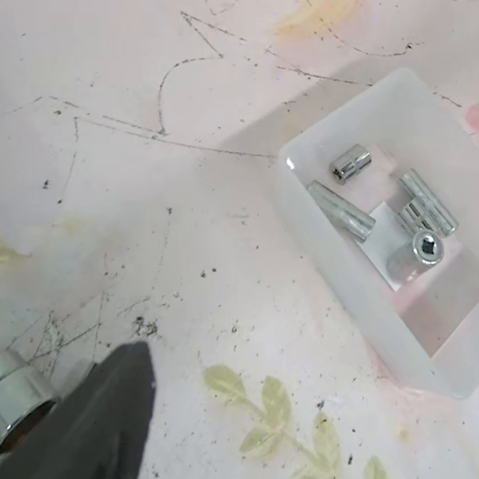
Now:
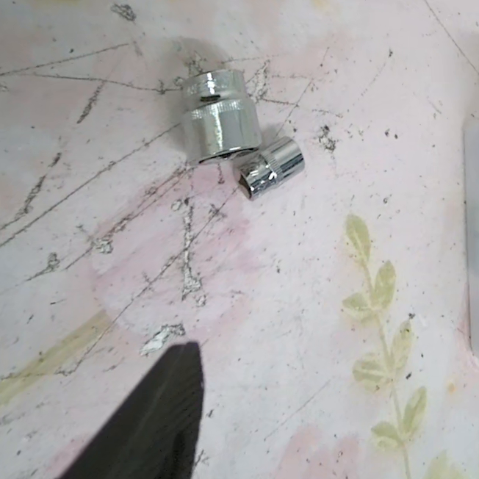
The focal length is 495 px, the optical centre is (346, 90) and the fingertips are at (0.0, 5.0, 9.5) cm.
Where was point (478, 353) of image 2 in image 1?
[412, 382]
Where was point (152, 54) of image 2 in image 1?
out of view
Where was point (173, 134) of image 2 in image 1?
out of view
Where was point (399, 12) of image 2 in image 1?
[160, 173]
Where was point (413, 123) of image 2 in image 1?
[225, 246]
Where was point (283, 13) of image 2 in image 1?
[46, 263]
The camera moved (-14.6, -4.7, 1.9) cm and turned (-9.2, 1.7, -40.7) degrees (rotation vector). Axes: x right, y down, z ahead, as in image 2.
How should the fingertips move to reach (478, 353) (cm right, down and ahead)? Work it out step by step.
Match in image 1: (412, 382)
Lens distortion: small
With the camera's turn undone = (412, 382) rotated by (9.2, -1.7, 40.7) degrees = (229, 260)
Parallax in x = 229 - 478 = -249 px
Pixels from centre = 229 - 346 = -117 px
Depth = (focal length × move right - pixels from centre × move ahead) / parallax = (495 × (-14.6) - (-117) × 1.9) / (-249) = (-7227 - (-222.3)) / (-249) = -7004.7 / (-249) = 28.1 cm
Right of the camera ≈ 7.6 cm
Down from the camera ≈ 14.0 cm
From the fingertips = (right, down, depth) - fingertips = (7.6, 14.0, 28.1) - (0.0, 5.0, 9.5) = (7.6, 9.0, 18.6) cm
Between the fingers? no
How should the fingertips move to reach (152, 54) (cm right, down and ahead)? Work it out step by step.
Match in image 1: out of view, so can't triangulate
Depth ≈ 21.6 cm
Right of the camera = (x - centre x) × depth / focal length = (152 - 346) × 21.6 / 495 = -8.5 cm
Down from the camera = (y - centre y) × depth / focal length = (54 - 90) × 21.6 / 495 = -1.6 cm
From the fingertips = (right, down, depth) - fingertips = (-8.5, -1.6, 21.6) - (0.0, 5.0, 9.5) = (-8.5, -6.6, 12.1) cm
Between the fingers? no
